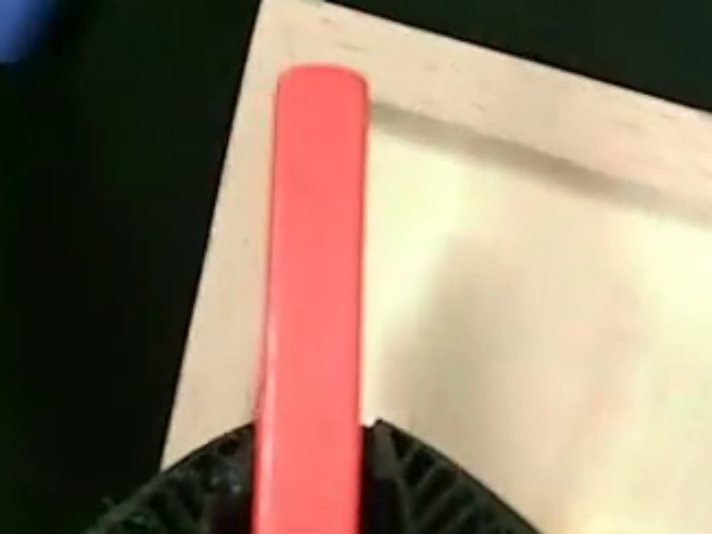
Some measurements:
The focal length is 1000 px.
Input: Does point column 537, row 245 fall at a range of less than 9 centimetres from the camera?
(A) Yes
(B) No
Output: B
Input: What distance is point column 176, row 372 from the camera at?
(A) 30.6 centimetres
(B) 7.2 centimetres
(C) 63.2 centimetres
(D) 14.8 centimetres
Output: D
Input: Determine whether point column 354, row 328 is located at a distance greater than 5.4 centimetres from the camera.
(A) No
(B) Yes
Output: B
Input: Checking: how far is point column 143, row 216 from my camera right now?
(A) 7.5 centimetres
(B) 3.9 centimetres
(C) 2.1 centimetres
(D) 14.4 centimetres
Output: D
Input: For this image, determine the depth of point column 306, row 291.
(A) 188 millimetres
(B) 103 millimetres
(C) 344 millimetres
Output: B
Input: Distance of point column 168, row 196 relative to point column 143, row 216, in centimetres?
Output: 0.5 centimetres.
